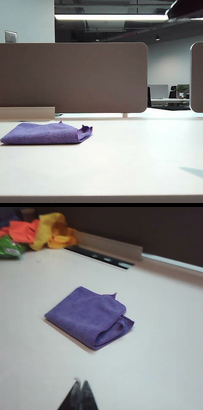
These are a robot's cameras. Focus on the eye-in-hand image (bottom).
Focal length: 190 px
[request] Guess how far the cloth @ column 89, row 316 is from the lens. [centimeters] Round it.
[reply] About 46 centimeters
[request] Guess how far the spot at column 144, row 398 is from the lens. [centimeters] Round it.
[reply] About 31 centimeters
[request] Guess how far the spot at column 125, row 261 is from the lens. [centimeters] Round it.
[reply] About 75 centimeters
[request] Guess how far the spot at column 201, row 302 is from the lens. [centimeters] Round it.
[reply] About 52 centimeters
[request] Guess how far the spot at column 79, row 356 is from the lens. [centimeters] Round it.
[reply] About 38 centimeters
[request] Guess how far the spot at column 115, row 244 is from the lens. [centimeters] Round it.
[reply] About 79 centimeters
